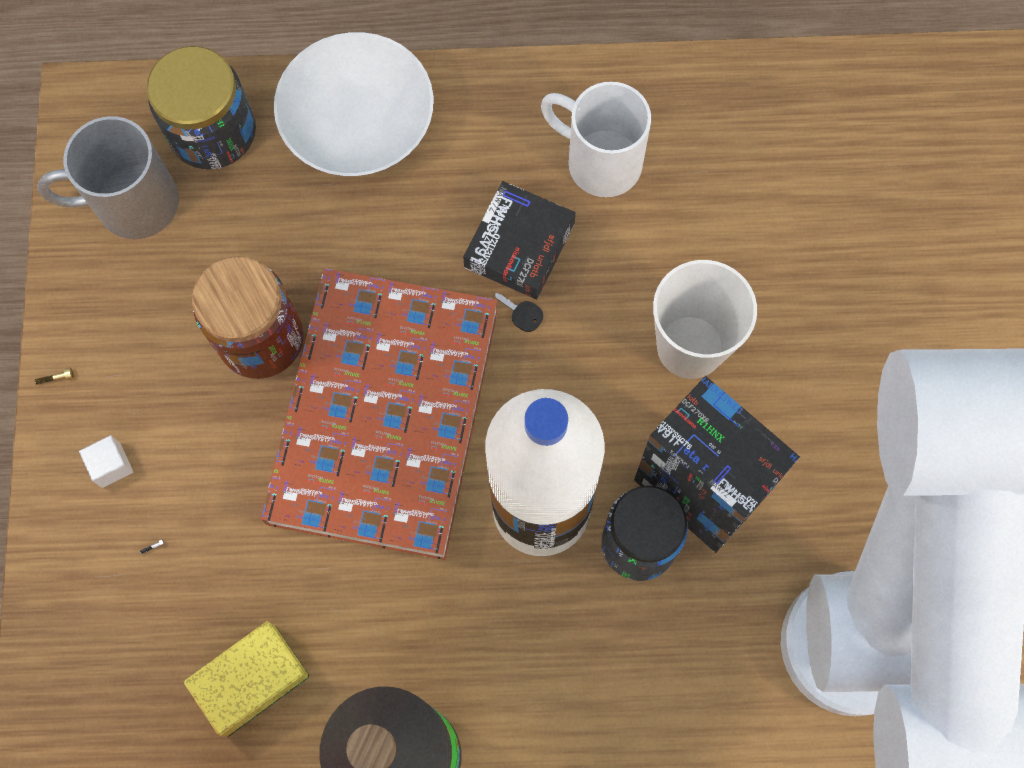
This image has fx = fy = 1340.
Depth reading at the book at (x=381, y=414)?
A) 1.20 metres B) 0.58 metres
A
Is the bolt at (x=57, y=376) at less than 2 metres from the camera?
A) Yes B) No
A
Tell me how far into the scene the bowl at (x=353, y=104) sits, measured from the camera.
A) 0.14 metres B) 0.63 metres C) 1.32 metres D) 0.30 metres
C
What's the depth to the key at (x=523, y=313)?
A) 1.26 metres B) 5.29 metres C) 3.28 metres D) 2.03 metres
A
